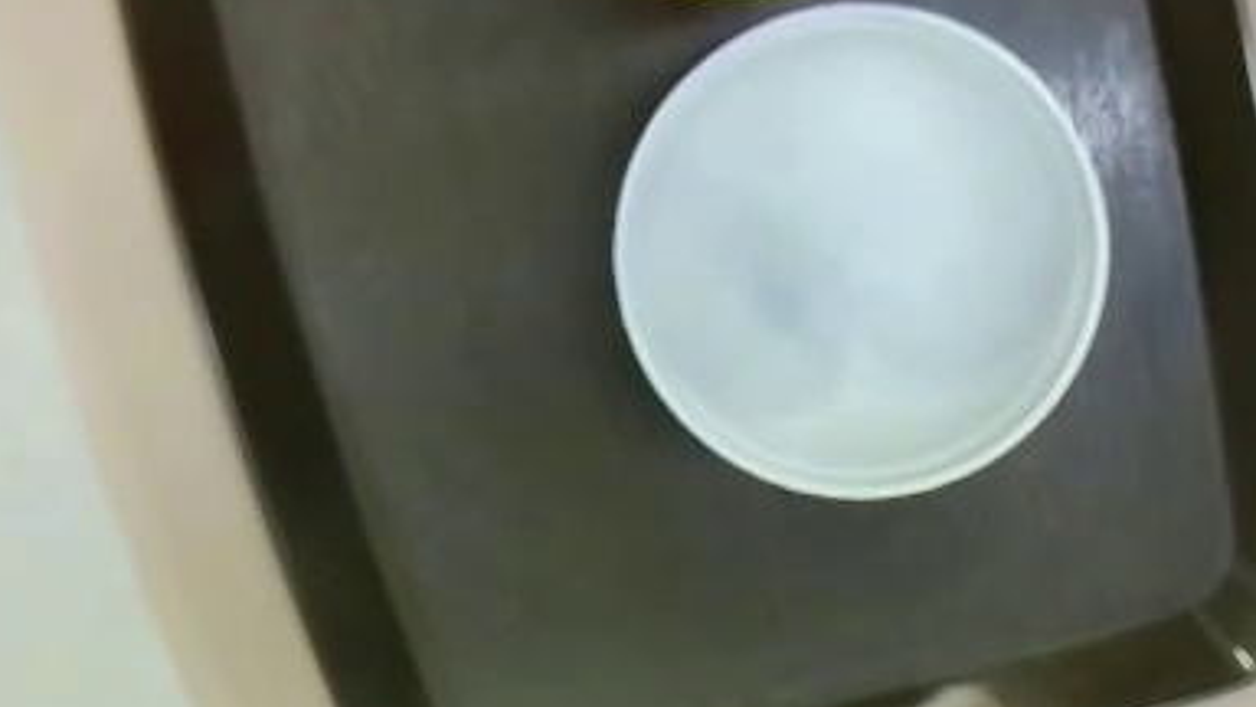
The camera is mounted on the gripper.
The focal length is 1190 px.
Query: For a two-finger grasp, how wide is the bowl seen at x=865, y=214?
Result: 12.4 cm
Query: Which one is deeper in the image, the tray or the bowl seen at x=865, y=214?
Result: The tray
